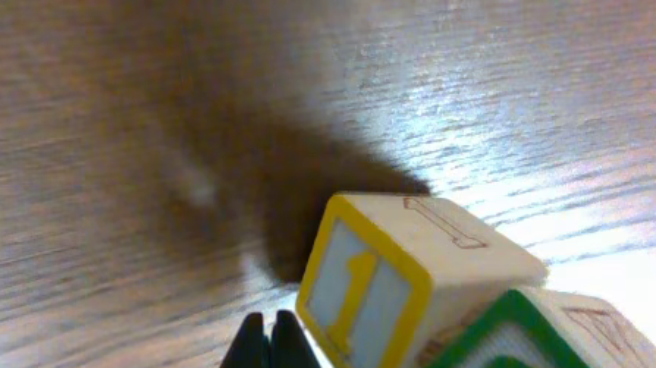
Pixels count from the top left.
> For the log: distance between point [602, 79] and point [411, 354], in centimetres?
It's about 8.6 centimetres.
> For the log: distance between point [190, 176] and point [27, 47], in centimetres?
It's about 3.3 centimetres.
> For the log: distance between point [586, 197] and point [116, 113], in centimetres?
It's about 12.4 centimetres.
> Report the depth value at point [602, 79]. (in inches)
I'd say 4.8 inches.
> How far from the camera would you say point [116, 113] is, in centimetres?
7.5 centimetres, roughly.
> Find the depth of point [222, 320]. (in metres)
Around 0.102 metres.
